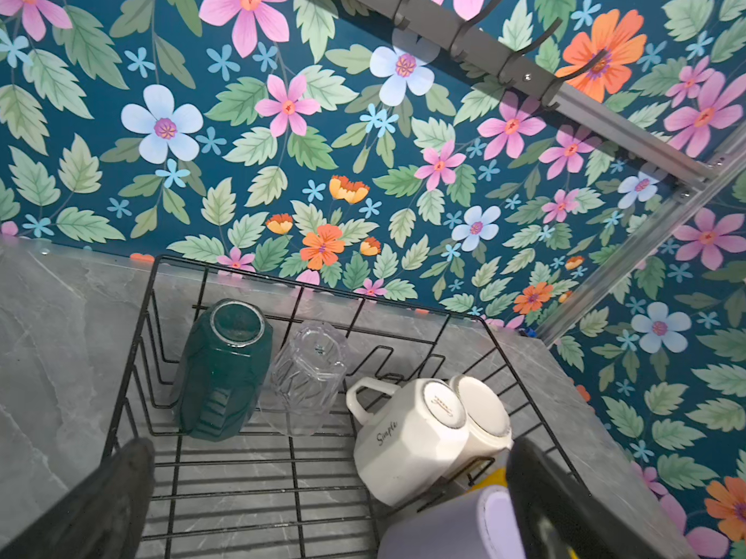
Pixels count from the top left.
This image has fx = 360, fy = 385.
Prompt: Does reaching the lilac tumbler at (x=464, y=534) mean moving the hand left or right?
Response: right

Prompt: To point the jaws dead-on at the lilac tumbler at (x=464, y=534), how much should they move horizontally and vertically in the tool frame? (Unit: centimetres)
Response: right by 9.5 centimetres, then down by 18.9 centimetres

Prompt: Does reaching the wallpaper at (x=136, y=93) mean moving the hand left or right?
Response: left

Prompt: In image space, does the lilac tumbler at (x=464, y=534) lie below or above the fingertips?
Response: below

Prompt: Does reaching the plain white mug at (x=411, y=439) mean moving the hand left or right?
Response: right

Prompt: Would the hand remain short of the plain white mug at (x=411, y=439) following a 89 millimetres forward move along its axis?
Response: yep

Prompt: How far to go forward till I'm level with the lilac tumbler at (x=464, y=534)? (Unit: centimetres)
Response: 7.9 centimetres

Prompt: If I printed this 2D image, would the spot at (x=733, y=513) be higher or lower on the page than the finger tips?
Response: lower

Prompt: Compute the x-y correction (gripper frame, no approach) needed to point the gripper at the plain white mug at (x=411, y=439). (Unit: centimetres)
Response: right by 7.4 centimetres, then down by 19.6 centimetres

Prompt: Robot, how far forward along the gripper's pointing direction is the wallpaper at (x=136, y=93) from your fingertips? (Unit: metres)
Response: 0.377 metres

